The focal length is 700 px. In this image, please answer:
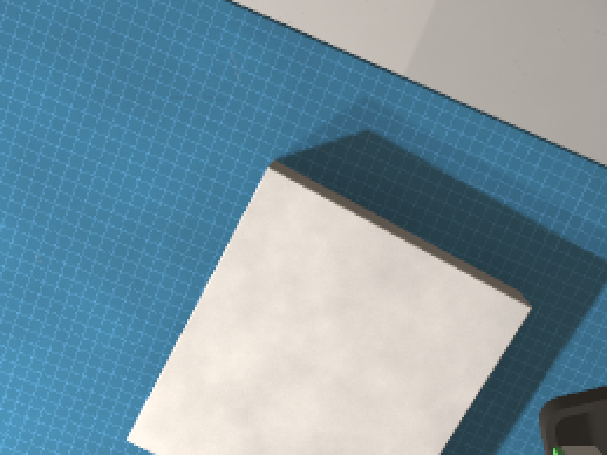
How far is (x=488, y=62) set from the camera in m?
1.272

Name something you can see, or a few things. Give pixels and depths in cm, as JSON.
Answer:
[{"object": "box", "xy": [326, 362], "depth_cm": 42.0}]

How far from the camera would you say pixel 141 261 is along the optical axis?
1.476 feet

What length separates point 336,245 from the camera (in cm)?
40.4

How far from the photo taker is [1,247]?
453mm

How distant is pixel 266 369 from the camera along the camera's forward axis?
0.423 m

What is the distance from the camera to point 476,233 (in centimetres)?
43.3
